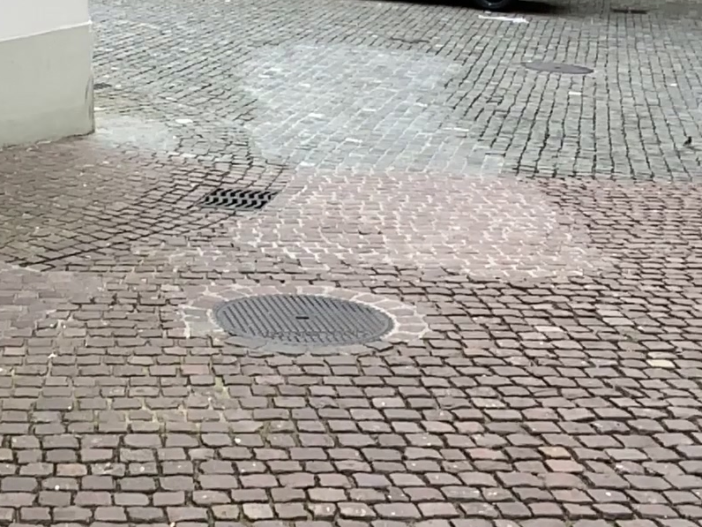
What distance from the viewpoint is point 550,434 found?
4.45 meters

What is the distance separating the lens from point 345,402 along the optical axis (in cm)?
463

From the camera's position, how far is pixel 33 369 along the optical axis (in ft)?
15.7

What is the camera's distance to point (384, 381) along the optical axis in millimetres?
4851

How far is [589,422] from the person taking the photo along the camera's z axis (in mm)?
4575

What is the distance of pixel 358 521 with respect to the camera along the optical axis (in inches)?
147

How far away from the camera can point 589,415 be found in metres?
4.63
